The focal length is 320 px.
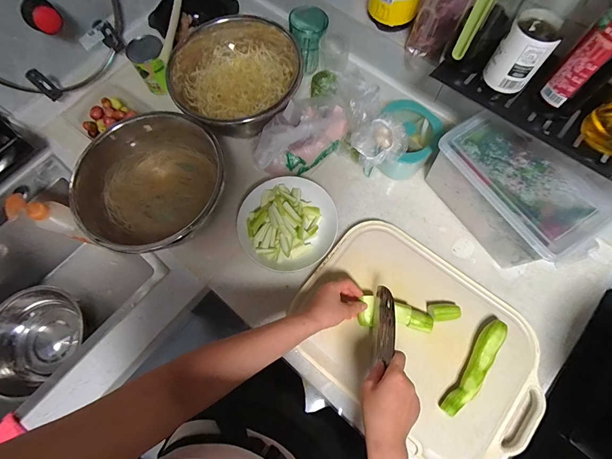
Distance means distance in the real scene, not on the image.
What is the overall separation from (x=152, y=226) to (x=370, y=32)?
612 mm

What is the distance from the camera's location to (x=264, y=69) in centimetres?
72.9

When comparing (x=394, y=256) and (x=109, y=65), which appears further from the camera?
(x=109, y=65)

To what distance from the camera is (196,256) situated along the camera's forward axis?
2.203ft

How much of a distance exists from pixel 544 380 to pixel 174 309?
695mm

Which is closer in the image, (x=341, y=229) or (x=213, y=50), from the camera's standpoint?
(x=341, y=229)

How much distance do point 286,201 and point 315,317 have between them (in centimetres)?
24.7

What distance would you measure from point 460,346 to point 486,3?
1.704 ft

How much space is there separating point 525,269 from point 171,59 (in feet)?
2.830

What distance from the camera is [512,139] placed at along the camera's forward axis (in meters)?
0.554

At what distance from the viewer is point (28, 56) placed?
71.5 cm

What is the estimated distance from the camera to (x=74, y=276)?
87.2 centimetres

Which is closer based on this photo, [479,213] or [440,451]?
[440,451]

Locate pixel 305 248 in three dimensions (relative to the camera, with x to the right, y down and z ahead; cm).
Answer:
(-0.1, 3.9, 65.0)

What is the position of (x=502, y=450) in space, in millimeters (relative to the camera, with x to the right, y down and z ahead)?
(318, 356, 510)

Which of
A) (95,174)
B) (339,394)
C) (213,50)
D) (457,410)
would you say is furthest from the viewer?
(213,50)

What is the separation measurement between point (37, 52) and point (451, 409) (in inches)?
44.21

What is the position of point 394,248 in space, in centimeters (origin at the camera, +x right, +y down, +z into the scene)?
(17.6, 3.8, 62.7)

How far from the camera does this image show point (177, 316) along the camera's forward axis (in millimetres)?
635

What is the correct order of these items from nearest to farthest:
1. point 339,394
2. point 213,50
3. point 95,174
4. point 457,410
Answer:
point 457,410 < point 339,394 < point 95,174 < point 213,50

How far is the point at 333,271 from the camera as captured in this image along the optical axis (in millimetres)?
621

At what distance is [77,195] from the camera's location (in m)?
0.583

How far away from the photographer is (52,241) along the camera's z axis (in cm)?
79.9
